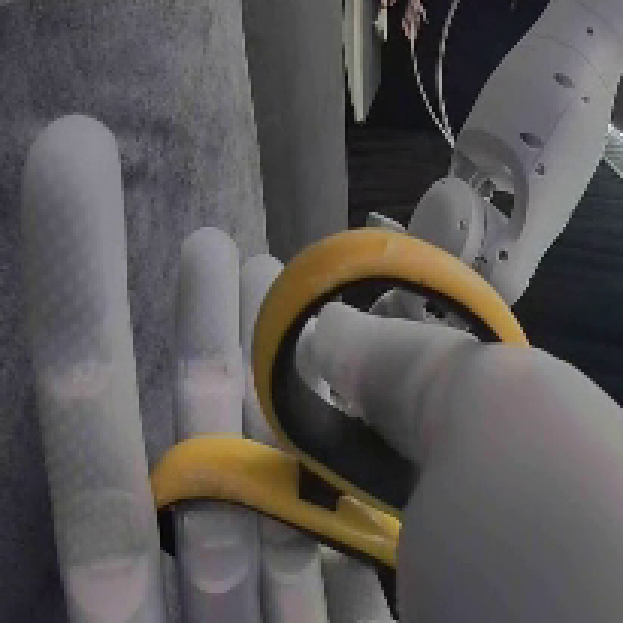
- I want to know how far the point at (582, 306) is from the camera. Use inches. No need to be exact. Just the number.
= 47
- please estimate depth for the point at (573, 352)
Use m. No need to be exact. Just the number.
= 1.07
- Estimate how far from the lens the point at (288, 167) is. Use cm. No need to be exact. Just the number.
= 38
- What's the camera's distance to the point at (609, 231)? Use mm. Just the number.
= 1496
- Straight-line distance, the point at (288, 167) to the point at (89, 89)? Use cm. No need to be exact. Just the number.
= 26
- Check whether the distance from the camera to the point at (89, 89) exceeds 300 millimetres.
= Nope
